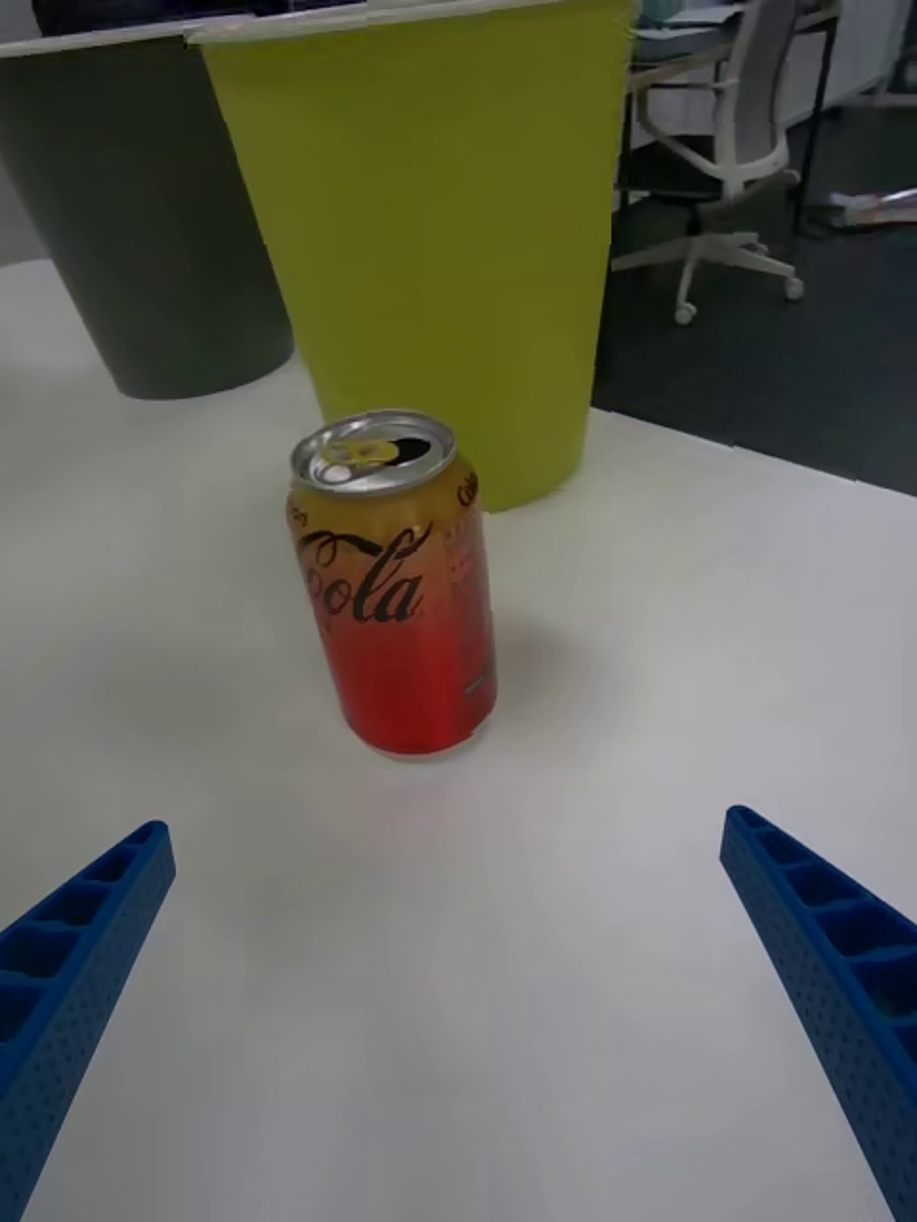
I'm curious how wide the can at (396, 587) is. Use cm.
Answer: Probably around 6.3cm.
